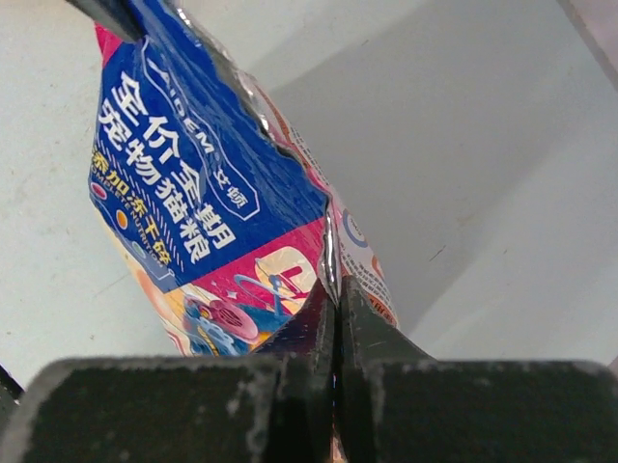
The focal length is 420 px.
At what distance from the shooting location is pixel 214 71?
0.421 ft

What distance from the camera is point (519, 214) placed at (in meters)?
0.462

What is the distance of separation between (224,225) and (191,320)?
0.331ft

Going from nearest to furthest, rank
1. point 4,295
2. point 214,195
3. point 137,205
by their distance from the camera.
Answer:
1. point 214,195
2. point 137,205
3. point 4,295

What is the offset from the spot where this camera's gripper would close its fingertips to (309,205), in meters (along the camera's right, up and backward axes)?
(-0.010, 0.027, 0.012)

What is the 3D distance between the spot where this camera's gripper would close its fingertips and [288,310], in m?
0.036

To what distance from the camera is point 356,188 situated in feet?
1.430

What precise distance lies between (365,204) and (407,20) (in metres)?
0.210

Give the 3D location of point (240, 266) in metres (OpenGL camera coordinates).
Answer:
(-0.028, -0.015, -0.179)

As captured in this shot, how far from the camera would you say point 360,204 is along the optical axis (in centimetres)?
43.6

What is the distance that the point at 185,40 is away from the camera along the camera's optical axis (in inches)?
5.06

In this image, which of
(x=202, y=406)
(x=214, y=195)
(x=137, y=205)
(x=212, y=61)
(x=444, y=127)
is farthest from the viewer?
(x=444, y=127)

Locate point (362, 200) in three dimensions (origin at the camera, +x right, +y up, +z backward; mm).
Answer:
(57, 33, -436)

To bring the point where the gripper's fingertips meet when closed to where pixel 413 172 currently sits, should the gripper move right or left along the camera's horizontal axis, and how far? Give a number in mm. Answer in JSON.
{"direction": "right", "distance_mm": 104}

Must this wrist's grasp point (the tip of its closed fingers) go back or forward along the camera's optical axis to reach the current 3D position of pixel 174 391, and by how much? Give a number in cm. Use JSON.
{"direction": "back", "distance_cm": 11.5}

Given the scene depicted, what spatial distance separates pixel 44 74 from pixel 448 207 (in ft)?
1.371

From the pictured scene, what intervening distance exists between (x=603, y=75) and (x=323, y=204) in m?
0.535

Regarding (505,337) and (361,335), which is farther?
(505,337)

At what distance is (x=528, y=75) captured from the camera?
0.469 meters

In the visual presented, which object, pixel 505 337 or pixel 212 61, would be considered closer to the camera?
pixel 212 61

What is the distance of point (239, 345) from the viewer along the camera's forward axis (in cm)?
23.0

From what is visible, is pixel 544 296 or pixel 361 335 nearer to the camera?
pixel 361 335

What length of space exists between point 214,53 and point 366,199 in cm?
32.4

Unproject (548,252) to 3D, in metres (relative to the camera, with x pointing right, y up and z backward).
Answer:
(0.281, -0.024, -0.465)

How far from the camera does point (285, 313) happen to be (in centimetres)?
17.9

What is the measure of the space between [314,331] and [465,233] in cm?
40.0

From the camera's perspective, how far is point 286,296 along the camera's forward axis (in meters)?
0.171
